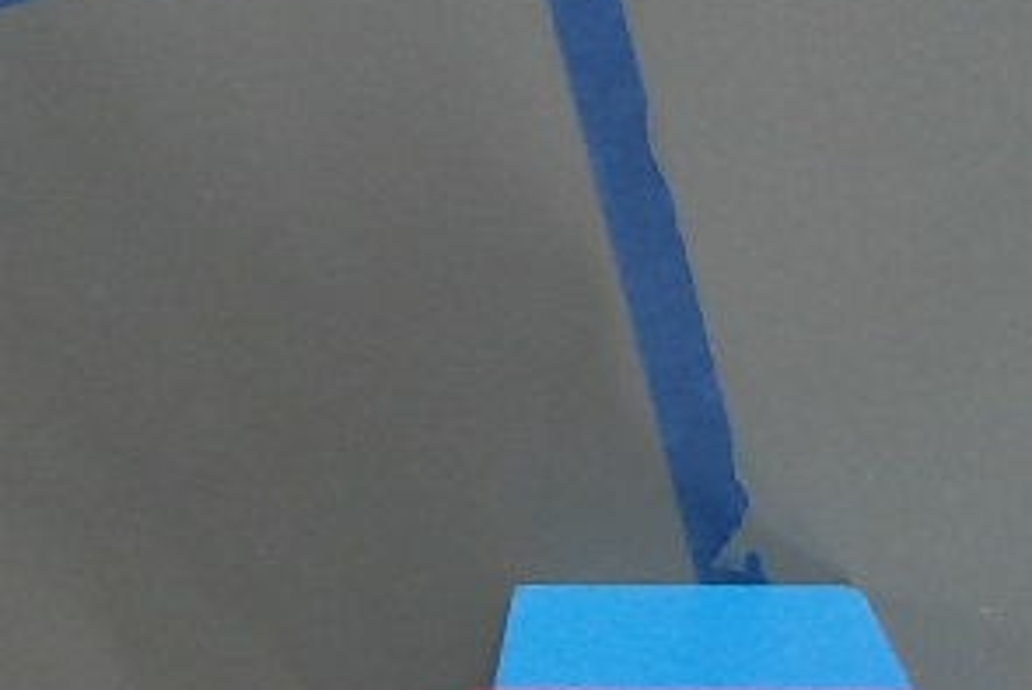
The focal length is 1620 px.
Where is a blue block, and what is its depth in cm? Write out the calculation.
Pixel: (715, 635)
Edge pixels: (505, 639), (886, 639)
Apparent size = 886 - 505 = 381 px
Real size ≈ 4.8 cm
Depth = focal length * real size / apparent size = 1620 * 4.8 / 381 = 20.4 cm
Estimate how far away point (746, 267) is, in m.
0.226
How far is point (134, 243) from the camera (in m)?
0.226
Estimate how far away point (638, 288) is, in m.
0.227
